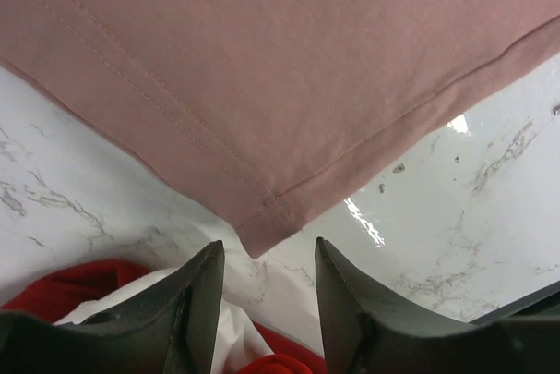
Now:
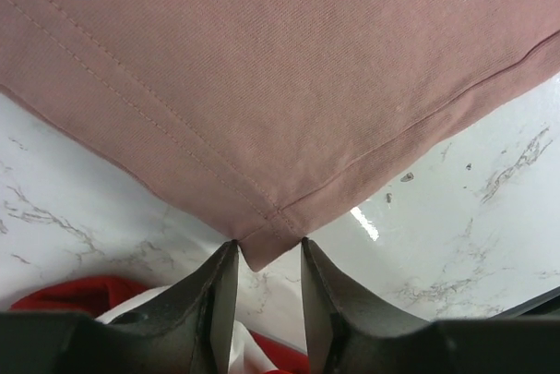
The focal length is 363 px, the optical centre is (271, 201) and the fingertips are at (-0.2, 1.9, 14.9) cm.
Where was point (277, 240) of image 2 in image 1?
[275, 226]
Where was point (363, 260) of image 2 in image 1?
[359, 251]
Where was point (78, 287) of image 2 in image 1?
[88, 270]
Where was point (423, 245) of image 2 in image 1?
[417, 236]
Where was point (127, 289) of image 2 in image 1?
[134, 272]
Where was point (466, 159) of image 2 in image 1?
[454, 151]
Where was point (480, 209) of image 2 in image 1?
[470, 201]
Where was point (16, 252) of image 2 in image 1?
[32, 235]
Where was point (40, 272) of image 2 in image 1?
[54, 255]
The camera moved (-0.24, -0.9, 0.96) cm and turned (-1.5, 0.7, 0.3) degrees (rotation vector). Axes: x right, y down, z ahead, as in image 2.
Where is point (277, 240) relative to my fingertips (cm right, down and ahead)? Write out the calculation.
In image 1: (275, 226)
Lens distortion: small
With the camera's turn undone = (275, 226) rotated by (1.5, -0.7, -0.3) degrees = (271, 216)
Parallax in y = 216 - 240 = -24 px
Pixels from centre = 216 - 201 = 15 px
Depth = (focal length * move down - pixels from centre * move ahead) / parallax = (363 * (-0.9) - 15 * 0.96) / (-24) = (-326.7 - 14.4) / (-24) = -341.1 / (-24) = 14.2 cm
Right of the camera = (x - centre x) * depth / focal length = (277 - 271) * 14.2 / 363 = 0.2 cm
Down from the camera = (y - centre y) * depth / focal length = (240 - 201) * 14.2 / 363 = 1.5 cm
From the fingertips = (right, down, depth) - fingertips = (0.2, 1.5, 14.2) - (-0.2, 1.9, 14.9) = (0.4, -0.4, -0.7) cm
Would the fingertips close on that exact spot? yes
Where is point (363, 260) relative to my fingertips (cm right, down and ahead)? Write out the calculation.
In image 1: (359, 251)
Lens distortion: small
With the camera's turn undone = (359, 251) rotated by (1.5, -0.7, -0.3) degrees = (354, 241)
Parallax in y = 241 - 260 = -19 px
Pixels from centre = 241 - 201 = 40 px
Depth = (focal length * move down - pixels from centre * move ahead) / parallax = (363 * (-0.9) - 40 * 0.96) / (-19) = (-326.7 - 38.4) / (-19) = -365.1 / (-19) = 19.2 cm
Right of the camera = (x - centre x) * depth / focal length = (363 - 271) * 19.2 / 363 = 4.9 cm
Down from the camera = (y - centre y) * depth / focal length = (260 - 201) * 19.2 / 363 = 3.1 cm
From the fingertips = (right, down, depth) - fingertips = (4.9, 3.1, 19.2) - (-0.2, 1.9, 14.9) = (5.1, 1.2, 4.3) cm
Would the fingertips close on that exact spot? no
